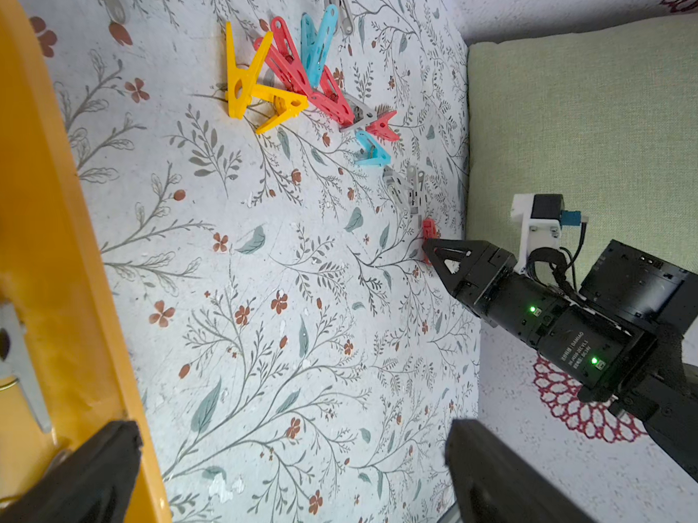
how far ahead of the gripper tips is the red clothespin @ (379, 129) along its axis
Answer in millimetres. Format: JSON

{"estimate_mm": 307}

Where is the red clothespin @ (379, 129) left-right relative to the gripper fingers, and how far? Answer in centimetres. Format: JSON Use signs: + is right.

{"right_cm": 8}

